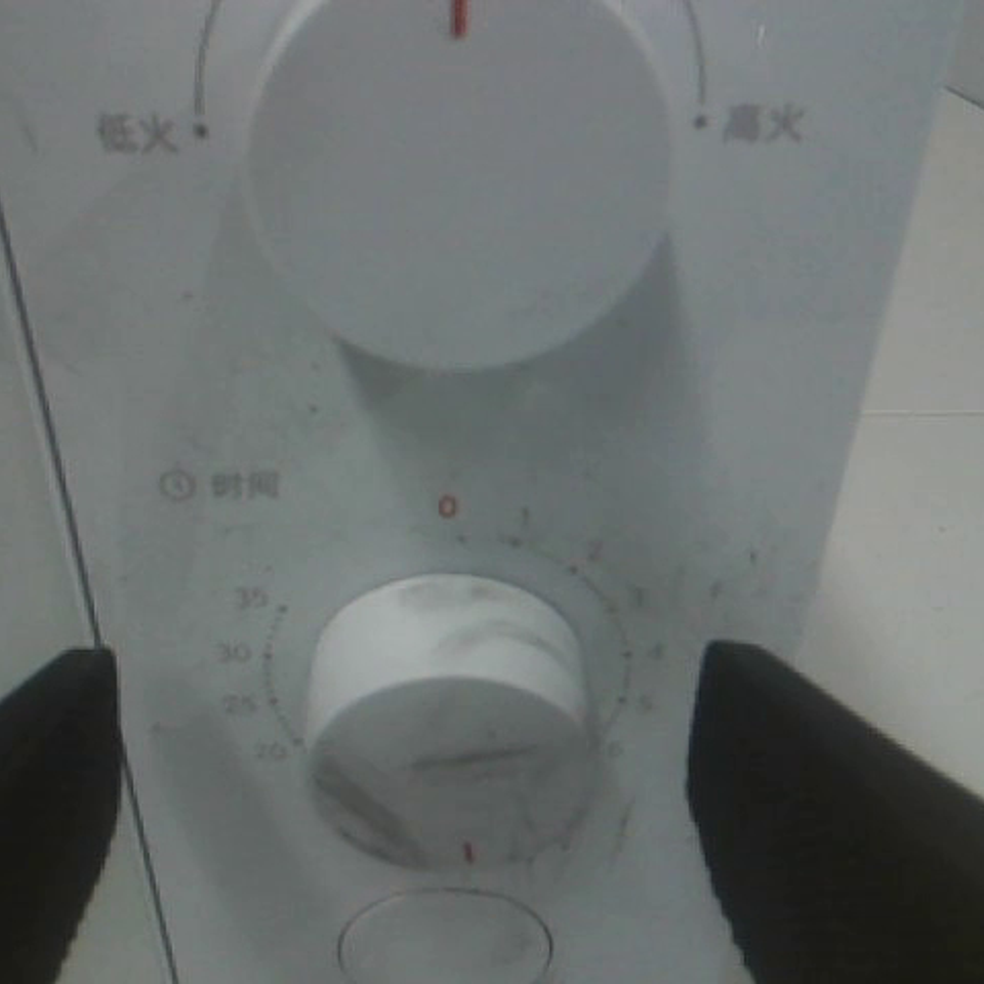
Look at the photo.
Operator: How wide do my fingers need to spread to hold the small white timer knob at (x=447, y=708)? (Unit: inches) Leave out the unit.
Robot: 1.3
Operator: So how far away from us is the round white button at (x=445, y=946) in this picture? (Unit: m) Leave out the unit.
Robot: 0.170
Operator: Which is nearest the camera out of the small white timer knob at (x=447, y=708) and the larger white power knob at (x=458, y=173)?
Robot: larger white power knob
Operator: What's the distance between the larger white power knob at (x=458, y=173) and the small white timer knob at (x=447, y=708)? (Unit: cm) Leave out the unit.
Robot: 6.3
